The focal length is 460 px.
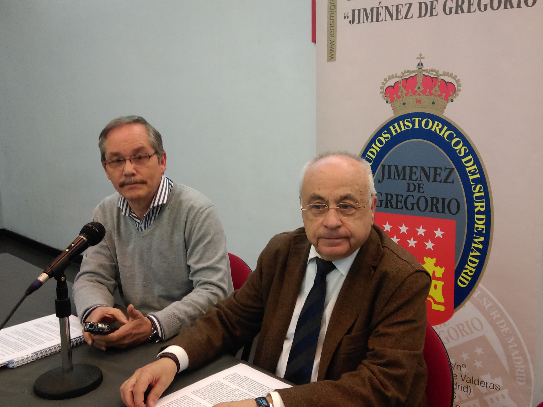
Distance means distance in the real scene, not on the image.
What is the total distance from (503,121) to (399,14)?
2.19 ft

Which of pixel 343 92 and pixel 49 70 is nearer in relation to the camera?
pixel 343 92

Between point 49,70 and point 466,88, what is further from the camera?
point 49,70

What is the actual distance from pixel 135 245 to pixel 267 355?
78 cm

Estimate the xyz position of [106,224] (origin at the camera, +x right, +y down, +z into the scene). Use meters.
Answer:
(-0.69, 0.09, 1.95)

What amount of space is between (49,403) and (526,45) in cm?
200

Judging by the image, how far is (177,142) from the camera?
141 inches

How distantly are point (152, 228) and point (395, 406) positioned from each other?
1149 millimetres

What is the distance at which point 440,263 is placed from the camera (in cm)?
210

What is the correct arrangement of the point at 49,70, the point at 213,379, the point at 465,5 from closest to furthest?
the point at 213,379
the point at 465,5
the point at 49,70

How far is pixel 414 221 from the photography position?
213cm

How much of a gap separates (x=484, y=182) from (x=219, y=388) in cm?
141

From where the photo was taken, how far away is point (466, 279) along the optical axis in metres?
2.05

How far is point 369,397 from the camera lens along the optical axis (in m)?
1.11

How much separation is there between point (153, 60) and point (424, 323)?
3.14 meters

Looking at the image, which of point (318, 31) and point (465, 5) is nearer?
point (465, 5)

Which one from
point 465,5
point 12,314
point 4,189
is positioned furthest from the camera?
point 4,189

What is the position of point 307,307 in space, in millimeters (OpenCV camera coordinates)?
(111, 316, 1388)

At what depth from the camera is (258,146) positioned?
306 centimetres

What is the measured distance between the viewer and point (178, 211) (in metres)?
1.88

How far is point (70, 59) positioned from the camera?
4.56m

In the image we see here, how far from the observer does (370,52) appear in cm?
218

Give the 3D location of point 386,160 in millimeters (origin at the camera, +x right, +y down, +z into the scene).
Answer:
(558, -206, 2208)
